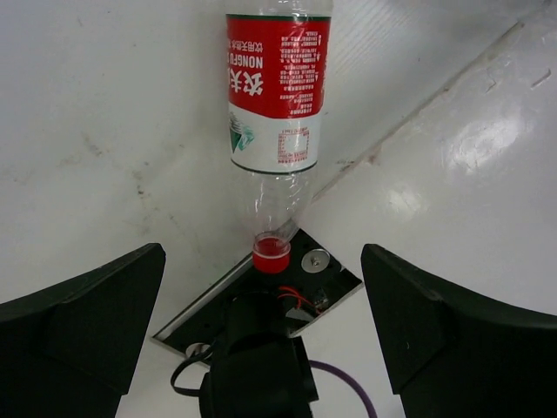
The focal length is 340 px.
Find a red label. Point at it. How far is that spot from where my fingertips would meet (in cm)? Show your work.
Where the fingertips would meet: pixel (267, 251), depth ≈ 14.9 cm
Red label: pixel (277, 52), depth ≈ 18.3 cm
Ahead = object depth - fingertip depth = 18.3 - 14.9 = 3.4 cm
Right of the fingertips ≈ 0.4 cm
Down from the fingertips ≈ -10.3 cm
Distance = √(ahead² + right² + down²) = √(3.4² + 0.4² + (-10.3)²) = 10.9 cm
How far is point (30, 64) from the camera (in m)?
0.218
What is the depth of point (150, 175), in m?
0.271
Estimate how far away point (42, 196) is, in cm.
26.5
